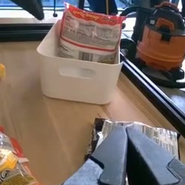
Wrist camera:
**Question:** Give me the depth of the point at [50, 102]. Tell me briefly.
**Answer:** Depth: 42.2 cm.

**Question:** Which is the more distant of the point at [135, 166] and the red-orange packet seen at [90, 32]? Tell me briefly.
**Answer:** The red-orange packet seen at [90, 32], by depth.

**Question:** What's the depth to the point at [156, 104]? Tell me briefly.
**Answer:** Maybe 44.3 cm.

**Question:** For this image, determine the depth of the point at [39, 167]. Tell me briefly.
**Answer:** 30.6 cm or so.

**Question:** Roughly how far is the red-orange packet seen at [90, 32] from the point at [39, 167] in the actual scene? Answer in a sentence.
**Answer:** The distance is about 30.2 cm.

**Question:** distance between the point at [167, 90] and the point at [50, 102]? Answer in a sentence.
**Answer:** It comes to 190.2 cm.

